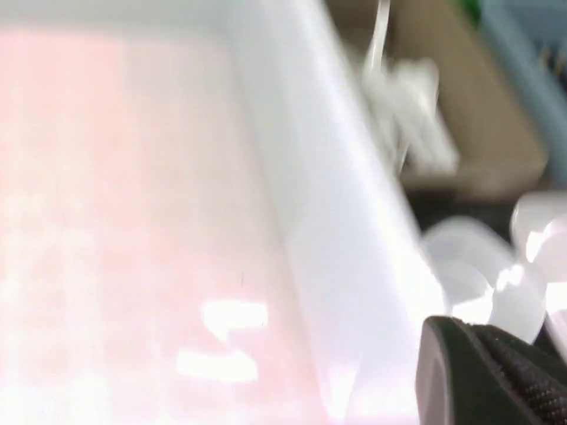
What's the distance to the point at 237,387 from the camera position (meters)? 0.393 m
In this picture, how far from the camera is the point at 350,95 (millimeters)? 389 mm
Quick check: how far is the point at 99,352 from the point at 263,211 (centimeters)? 18.1 cm
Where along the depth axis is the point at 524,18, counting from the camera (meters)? 0.670 m
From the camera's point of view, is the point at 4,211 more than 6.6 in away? Yep
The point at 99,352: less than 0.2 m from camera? Nope
